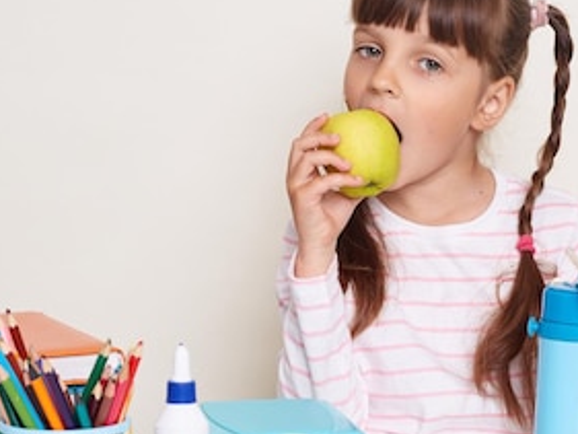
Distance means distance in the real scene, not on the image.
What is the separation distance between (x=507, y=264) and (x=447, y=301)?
91 millimetres

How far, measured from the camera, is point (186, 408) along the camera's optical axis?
1.28 meters

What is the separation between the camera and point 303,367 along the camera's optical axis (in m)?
1.84

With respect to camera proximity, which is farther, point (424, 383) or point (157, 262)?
point (157, 262)

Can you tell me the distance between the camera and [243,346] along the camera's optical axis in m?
2.71

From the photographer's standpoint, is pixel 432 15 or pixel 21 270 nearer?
pixel 432 15

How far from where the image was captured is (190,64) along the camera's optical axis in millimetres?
2672

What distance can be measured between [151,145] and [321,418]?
4.41ft

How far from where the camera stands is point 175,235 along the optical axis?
2.70m

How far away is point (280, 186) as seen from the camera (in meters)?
2.66

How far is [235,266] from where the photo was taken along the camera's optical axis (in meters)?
2.69

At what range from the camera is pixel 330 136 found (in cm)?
171

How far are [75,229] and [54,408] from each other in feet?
5.01

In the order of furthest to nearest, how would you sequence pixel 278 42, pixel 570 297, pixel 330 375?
pixel 278 42 → pixel 330 375 → pixel 570 297

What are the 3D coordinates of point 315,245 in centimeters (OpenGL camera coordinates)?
(3, -3, -176)

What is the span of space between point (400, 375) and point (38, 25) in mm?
1109

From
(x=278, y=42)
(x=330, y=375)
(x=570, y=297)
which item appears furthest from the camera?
(x=278, y=42)

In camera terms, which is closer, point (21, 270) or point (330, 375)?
point (330, 375)

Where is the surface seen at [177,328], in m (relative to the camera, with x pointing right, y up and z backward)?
(-0.20, -0.20, -2.73)

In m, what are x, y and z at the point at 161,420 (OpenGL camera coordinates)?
(-0.11, -0.17, -1.29)

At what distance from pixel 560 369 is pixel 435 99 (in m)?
0.50

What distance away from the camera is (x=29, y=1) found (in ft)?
8.79

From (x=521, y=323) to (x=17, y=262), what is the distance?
1171 millimetres
